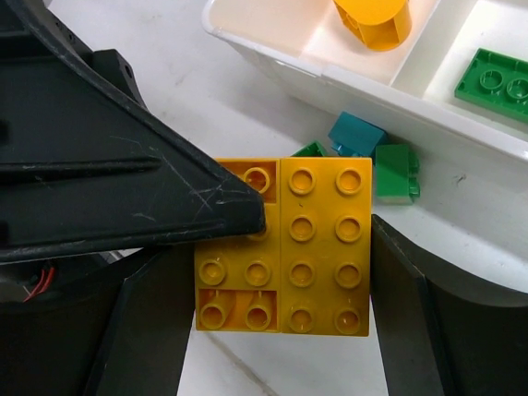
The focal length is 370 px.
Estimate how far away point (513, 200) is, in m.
0.213
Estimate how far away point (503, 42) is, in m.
0.232
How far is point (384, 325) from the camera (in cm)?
11.2
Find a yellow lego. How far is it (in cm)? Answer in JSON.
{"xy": [294, 278], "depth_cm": 12.2}
